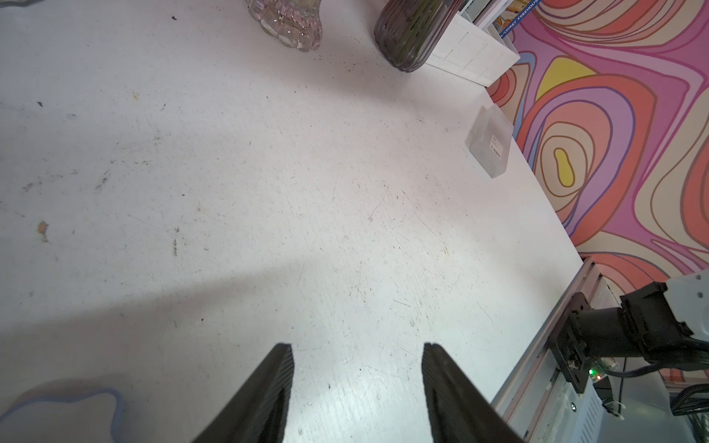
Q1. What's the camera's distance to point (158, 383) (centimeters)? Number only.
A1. 12.7

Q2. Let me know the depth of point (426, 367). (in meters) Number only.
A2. 0.091

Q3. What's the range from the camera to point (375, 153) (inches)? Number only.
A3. 11.8

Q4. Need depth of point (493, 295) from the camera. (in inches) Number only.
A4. 12.6

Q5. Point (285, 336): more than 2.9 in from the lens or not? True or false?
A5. true

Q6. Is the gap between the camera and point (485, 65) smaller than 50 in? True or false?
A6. true

